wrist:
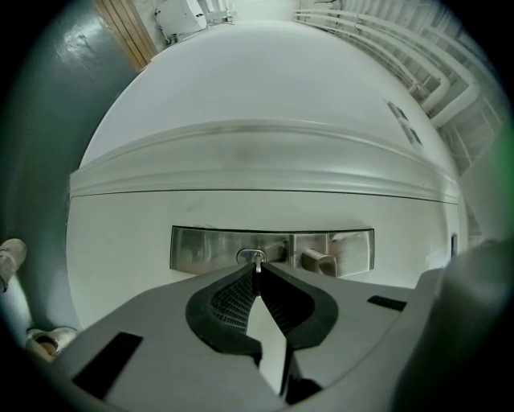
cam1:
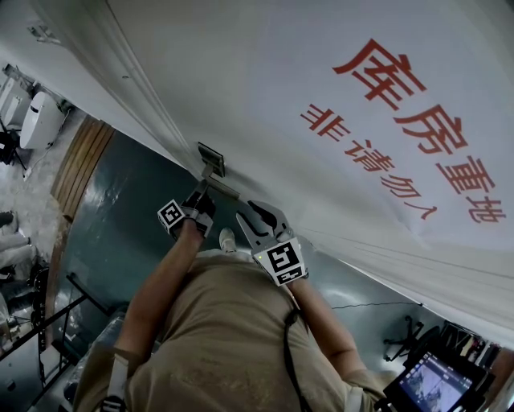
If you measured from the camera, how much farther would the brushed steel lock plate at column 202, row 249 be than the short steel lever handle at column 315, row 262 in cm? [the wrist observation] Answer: 5.0 centimeters
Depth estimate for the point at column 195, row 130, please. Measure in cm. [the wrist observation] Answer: 17.1 centimeters
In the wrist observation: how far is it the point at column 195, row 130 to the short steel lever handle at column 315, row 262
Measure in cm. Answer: 24.6 centimeters
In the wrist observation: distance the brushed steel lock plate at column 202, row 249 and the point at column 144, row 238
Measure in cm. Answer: 12.0 centimeters
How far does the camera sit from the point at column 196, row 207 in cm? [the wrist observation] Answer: 16.6 centimeters
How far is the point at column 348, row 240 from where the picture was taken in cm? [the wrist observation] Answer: 14.6 centimeters
